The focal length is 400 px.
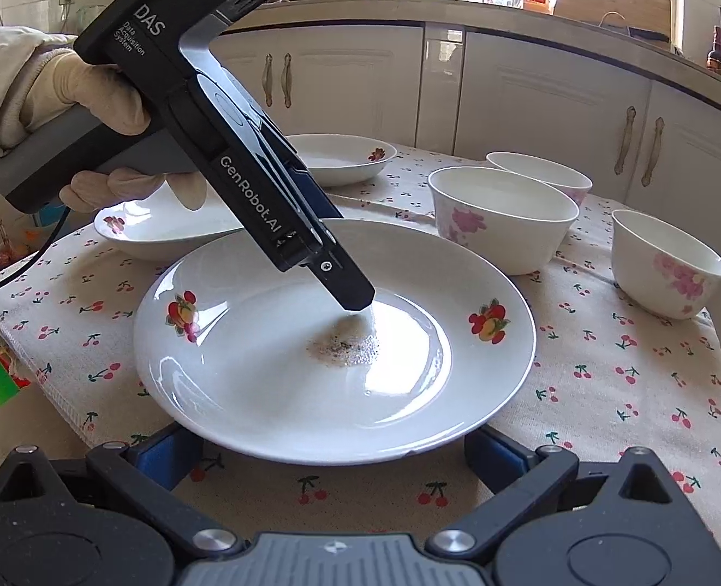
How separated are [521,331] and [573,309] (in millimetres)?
113

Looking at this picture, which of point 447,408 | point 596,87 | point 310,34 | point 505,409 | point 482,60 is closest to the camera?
point 447,408

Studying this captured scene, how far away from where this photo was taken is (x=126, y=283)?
0.808 ft

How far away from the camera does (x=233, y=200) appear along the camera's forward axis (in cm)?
14.1

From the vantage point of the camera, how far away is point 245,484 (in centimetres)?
12.8

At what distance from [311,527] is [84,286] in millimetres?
235

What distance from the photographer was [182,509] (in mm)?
60

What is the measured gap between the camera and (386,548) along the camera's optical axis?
0.053m

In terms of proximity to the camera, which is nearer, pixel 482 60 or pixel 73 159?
pixel 73 159

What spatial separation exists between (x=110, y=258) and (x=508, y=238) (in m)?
0.290

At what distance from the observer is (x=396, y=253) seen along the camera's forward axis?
0.239 metres

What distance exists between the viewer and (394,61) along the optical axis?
77.1 cm

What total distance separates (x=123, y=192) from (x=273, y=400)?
0.127 m

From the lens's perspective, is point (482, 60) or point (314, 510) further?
point (482, 60)

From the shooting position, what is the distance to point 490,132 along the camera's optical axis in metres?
0.756

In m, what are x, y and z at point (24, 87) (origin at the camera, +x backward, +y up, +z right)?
(-0.139, 0.116, -0.174)

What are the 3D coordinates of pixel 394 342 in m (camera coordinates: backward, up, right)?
(-0.195, -0.024, 0.017)

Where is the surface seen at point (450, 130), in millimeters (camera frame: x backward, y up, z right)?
(-794, 343, 191)

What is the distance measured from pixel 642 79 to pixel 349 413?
31.82 inches

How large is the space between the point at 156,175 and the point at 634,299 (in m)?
0.316

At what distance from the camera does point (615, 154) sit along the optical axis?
0.645 m

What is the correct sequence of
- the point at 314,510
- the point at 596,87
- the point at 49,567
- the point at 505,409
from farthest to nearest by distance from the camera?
the point at 596,87 → the point at 505,409 → the point at 314,510 → the point at 49,567

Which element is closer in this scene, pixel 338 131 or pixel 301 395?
pixel 301 395
